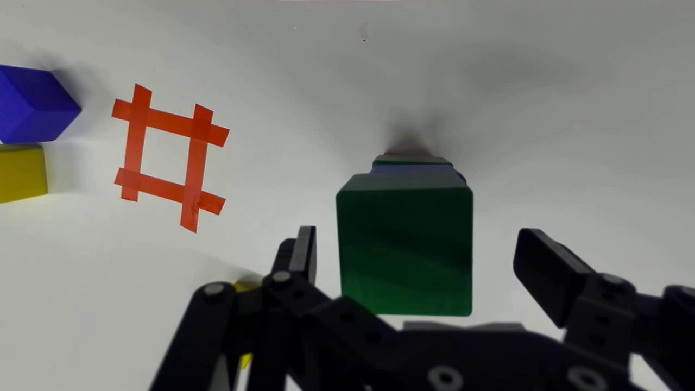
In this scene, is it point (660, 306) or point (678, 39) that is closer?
point (660, 306)

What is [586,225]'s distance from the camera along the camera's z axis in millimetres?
318

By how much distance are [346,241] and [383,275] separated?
1.9 cm

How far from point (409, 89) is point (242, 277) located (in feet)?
0.796

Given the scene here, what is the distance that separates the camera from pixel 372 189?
0.135 metres

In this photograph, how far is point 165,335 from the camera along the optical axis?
15.98 inches

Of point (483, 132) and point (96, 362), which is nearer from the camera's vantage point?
point (483, 132)

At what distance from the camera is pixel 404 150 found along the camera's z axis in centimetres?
32.9

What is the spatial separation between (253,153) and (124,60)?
151 mm

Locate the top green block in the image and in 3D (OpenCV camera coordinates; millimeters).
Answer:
(405, 250), at (24, 20, 136)

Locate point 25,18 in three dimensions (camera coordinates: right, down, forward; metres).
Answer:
(-0.305, -0.170, 0.359)

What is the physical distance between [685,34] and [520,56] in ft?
0.384

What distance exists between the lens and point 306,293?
0.107m

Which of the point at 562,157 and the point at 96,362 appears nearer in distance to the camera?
the point at 562,157

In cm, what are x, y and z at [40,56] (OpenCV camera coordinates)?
(-29.5, -13.6, 36.4)

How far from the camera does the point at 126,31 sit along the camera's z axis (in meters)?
0.346

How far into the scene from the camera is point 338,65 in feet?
1.061

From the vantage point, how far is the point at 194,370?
78 mm
